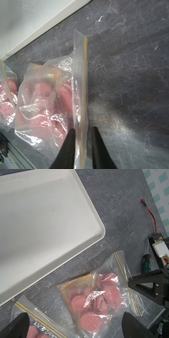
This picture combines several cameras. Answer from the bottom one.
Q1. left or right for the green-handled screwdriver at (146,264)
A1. Right for the green-handled screwdriver at (146,264).

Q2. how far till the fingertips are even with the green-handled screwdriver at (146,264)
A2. It's 0.27 metres.

